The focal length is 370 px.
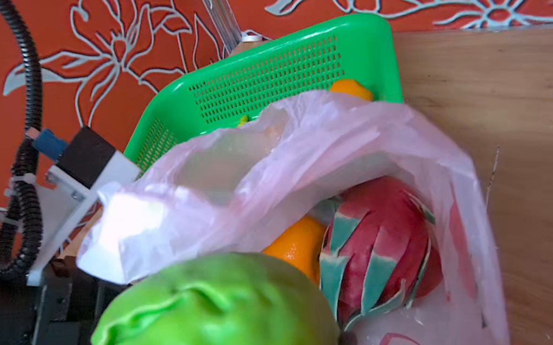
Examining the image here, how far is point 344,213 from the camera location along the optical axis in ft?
1.100

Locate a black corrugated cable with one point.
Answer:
(31, 62)

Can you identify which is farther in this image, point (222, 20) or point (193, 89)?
point (222, 20)

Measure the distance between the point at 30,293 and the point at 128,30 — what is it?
1.960ft

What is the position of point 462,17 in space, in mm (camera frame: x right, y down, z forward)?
(259, -209, 586)

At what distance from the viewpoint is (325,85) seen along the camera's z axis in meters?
0.569

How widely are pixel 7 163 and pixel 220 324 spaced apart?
630 mm

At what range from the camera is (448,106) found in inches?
19.19

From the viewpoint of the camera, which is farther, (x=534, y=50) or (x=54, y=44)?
(x=54, y=44)

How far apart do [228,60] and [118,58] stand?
243 millimetres

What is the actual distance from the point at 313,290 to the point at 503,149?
395 millimetres

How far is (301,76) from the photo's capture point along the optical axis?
56.7cm

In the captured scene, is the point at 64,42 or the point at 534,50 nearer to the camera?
the point at 534,50

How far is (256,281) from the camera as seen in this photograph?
8.8cm

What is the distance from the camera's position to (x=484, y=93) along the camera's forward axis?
47.9cm

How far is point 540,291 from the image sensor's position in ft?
1.070

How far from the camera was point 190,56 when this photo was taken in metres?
0.793

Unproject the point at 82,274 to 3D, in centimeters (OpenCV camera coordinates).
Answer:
(-11.1, 5.5, 19.2)
